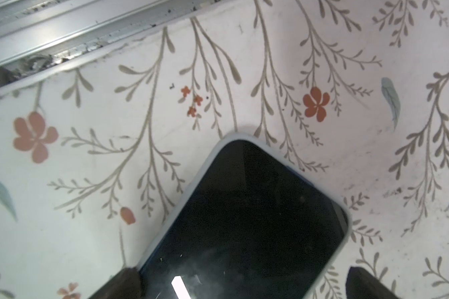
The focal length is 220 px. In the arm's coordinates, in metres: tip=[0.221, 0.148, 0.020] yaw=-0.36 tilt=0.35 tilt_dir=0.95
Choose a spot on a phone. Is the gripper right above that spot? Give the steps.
Phone: at (253, 233)
Spot straight below the gripper: (239, 270)
Gap right in the picture ≈ 0.006 m
Gap up in the picture ≈ 0.016 m
Picture right, in the arm's axes = (cos(yaw), sin(yaw)) = (cos(-0.36), sin(-0.36)) = (0.936, -0.352)
Picture up, in the arm's axes = (-sin(yaw), cos(yaw)) = (0.352, 0.936)
Move = gap right · picture right + gap up · picture up = 0.006 · (0.936, -0.352) + 0.016 · (0.352, 0.936) = (0.011, 0.013) m
New position = tip + move = (0.221, 0.148) + (0.011, 0.013) = (0.232, 0.161) m
Length of the move = √(0.011² + 0.013²) = 0.017 m
Lined up (within 0.02 m)? 0.017 < 0.02, so yes
